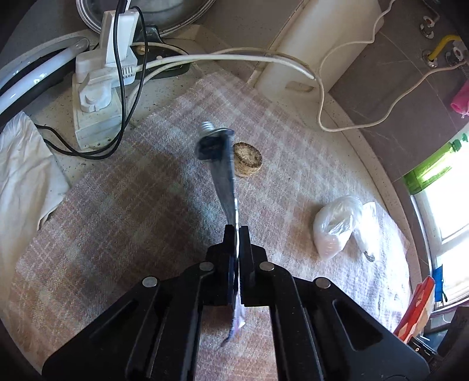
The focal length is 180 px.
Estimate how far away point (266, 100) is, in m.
0.279
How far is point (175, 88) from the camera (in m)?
0.215
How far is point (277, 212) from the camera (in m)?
0.185
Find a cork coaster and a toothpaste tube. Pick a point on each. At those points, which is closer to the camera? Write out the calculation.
Cork coaster: pixel (248, 159), depth ≈ 17.6 cm
Toothpaste tube: pixel (224, 173), depth ≈ 11.8 cm
Depths: 11.8 < 17.6
Closer: toothpaste tube
